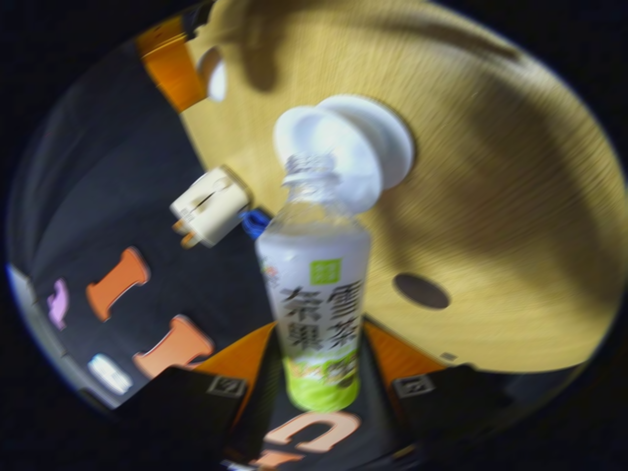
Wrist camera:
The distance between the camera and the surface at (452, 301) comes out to 10 inches.
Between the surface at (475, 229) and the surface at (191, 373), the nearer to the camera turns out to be the surface at (191, 373).
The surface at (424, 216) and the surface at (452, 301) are 7 inches apart.
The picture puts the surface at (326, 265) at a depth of 3 inches.
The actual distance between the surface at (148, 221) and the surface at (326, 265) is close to 32 inches.
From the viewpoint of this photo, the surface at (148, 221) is 24 inches away.
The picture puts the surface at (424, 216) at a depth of 7 inches.
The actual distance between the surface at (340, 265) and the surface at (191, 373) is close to 4 inches.
